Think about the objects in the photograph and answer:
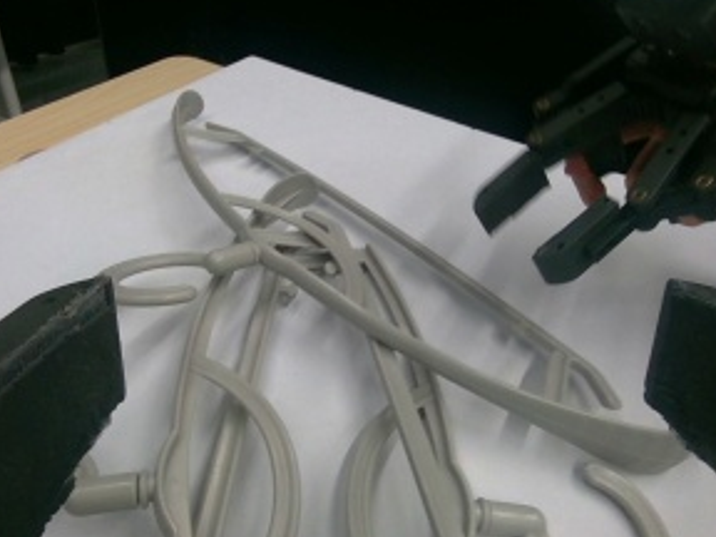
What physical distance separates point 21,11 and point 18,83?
29.1 centimetres

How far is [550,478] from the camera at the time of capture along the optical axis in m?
0.250

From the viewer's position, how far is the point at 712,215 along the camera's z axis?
21.6 cm

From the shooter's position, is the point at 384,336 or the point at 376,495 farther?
the point at 384,336

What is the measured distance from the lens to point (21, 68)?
6.699ft

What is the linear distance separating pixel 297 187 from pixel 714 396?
31.9cm

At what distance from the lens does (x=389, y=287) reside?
1.072 ft

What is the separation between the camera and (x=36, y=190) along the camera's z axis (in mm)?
359

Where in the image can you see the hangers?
[307,287]

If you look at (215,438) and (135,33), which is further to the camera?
(135,33)

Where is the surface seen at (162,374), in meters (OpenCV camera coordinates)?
(-0.096, 0.052, 0.263)

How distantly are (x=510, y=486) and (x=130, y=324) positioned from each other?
205 mm

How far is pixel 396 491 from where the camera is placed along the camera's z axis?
0.770ft

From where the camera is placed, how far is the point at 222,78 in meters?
0.530

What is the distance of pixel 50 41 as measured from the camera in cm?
213.8

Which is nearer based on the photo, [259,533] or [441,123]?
[259,533]

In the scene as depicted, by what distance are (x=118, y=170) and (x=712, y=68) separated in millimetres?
362

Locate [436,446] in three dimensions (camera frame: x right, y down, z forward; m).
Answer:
(0.036, 0.082, 0.251)
